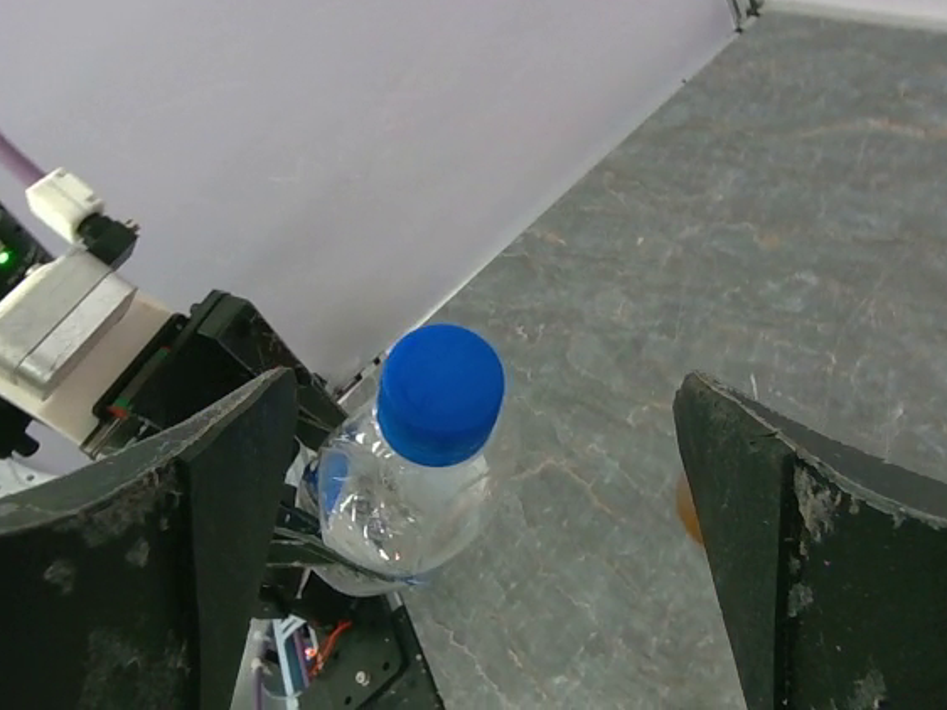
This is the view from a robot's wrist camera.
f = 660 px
Q: Looking at the gripper, is the blue cap at (442, 380) off to its left or its right?
A: Left
